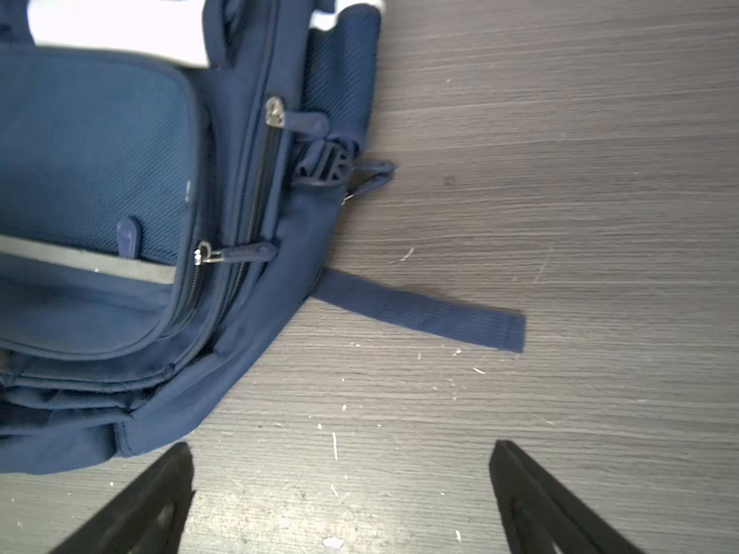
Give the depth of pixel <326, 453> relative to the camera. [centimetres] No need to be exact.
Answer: 21 cm
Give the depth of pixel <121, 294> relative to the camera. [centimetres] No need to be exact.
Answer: 16 cm
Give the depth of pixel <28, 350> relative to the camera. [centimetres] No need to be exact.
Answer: 17 cm
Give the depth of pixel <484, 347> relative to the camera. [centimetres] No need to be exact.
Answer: 21 cm
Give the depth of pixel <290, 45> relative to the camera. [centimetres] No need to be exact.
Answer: 19 cm
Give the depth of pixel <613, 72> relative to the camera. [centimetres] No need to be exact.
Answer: 24 cm
